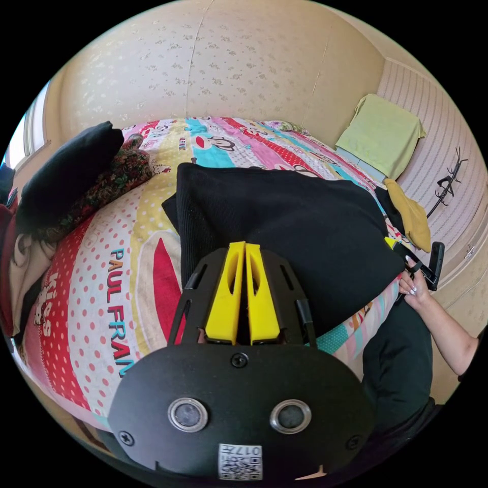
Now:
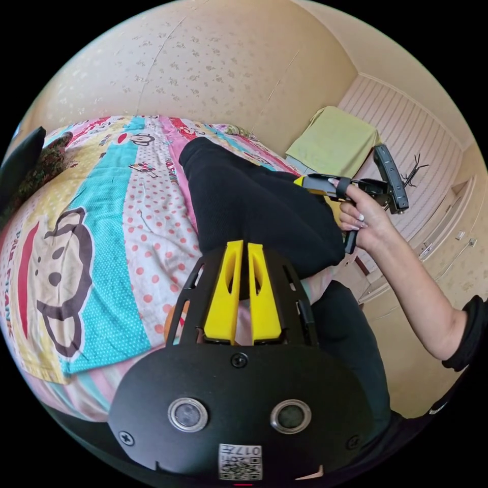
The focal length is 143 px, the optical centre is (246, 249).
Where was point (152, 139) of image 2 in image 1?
[231, 143]
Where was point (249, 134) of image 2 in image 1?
[302, 130]
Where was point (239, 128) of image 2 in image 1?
[292, 124]
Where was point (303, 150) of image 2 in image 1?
[353, 142]
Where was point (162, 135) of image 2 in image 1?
[235, 138]
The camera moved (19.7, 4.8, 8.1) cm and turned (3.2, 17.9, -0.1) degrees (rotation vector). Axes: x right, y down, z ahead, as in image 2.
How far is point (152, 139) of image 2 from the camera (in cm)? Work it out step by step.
In image 1: (231, 143)
Lens distortion: too large to triangulate
Depth ≈ 47.0 cm
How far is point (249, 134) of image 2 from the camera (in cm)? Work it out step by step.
In image 1: (302, 130)
Lens distortion: too large to triangulate
Depth ≈ 144.2 cm
